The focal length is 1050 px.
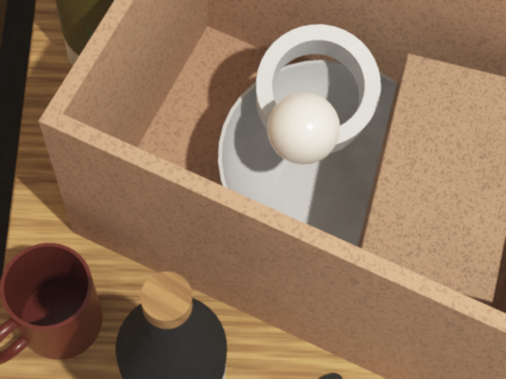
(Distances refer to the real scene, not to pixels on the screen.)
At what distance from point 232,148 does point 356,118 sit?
11.6 centimetres

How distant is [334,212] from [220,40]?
0.218 meters

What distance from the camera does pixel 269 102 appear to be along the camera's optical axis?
85.5cm

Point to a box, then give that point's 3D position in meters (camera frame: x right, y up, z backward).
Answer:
(442, 178), at (0.143, 0.009, -0.793)

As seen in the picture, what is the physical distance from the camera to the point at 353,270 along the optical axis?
0.720 m

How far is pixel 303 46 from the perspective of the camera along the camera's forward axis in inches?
34.45

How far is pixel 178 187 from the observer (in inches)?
28.79

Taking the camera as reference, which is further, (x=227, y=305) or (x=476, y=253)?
(x=227, y=305)

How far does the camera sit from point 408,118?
808 mm

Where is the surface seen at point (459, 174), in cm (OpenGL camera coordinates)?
(15.6, 1.1, -79.4)

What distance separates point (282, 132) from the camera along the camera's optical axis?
2.629ft

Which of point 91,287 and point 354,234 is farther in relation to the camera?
point 354,234

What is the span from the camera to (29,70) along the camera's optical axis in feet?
3.301

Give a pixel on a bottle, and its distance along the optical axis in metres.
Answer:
[171, 335], 0.633 metres

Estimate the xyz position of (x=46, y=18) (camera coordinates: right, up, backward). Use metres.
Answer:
(-0.203, 0.168, -1.030)

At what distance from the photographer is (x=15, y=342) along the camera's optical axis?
874 mm

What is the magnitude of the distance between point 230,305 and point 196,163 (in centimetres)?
14.0

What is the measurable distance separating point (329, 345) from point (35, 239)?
0.278 m

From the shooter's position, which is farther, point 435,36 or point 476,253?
point 435,36
